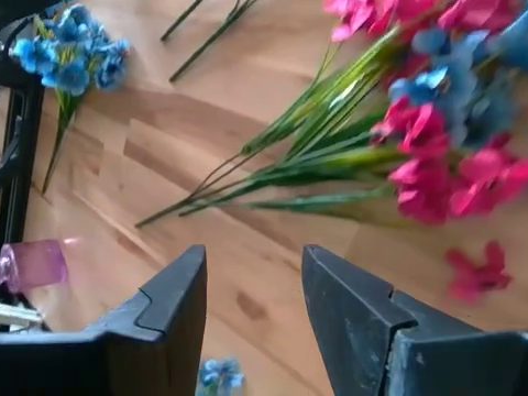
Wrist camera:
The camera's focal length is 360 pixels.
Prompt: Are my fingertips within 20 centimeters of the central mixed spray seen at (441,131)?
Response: yes

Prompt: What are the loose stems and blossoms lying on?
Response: A wooden surface

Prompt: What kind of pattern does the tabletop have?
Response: Wood grain in brown strips

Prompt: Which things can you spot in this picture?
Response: Pink and blue flowers, green stems, a pinkish translucent object, black gripper fingers, a wooden surface

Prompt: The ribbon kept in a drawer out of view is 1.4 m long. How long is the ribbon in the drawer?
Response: The ribbon in the drawer is 1.4 m long.

